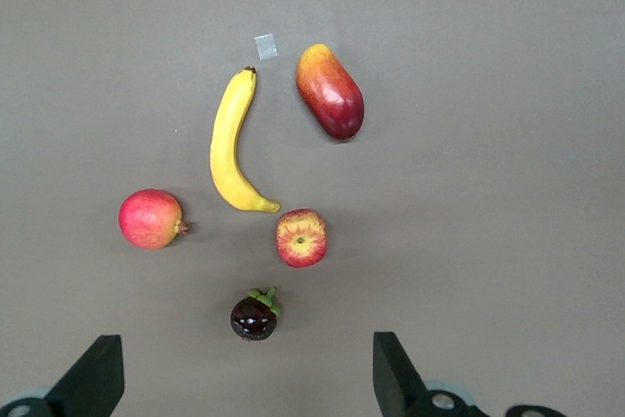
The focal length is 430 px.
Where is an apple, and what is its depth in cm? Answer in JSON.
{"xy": [302, 240], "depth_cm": 52.9}
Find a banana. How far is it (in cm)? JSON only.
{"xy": [231, 183], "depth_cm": 55.0}
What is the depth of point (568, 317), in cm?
59.4
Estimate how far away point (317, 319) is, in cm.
60.6
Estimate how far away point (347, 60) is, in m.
0.552
